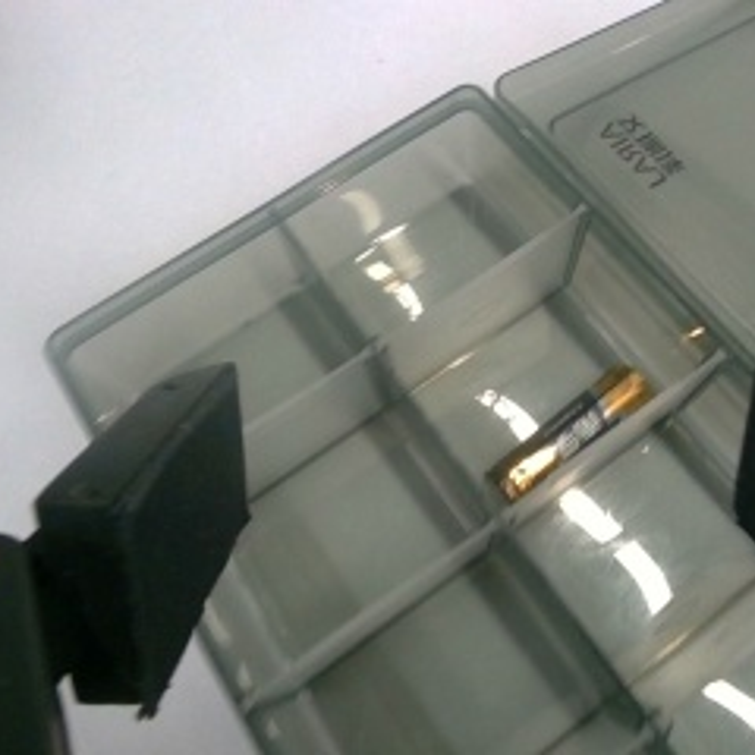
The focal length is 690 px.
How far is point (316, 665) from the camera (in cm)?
16.8
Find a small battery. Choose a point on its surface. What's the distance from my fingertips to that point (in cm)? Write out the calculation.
Where the fingertips would meet: pixel (480, 416), depth ≈ 11.2 cm
Small battery: pixel (621, 391), depth ≈ 18.9 cm
Forward = object depth − fingertip depth = 18.9 − 11.2 = 7.7 cm
Right of the fingertips ≈ 4.5 cm
Down from the fingertips ≈ -0.2 cm
Straight-line distance = √(forward² + right² + down²) = √(7.7² + 4.5² + (-0.2)²) = 8.9 cm
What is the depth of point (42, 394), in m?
0.204
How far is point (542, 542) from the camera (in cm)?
17.8
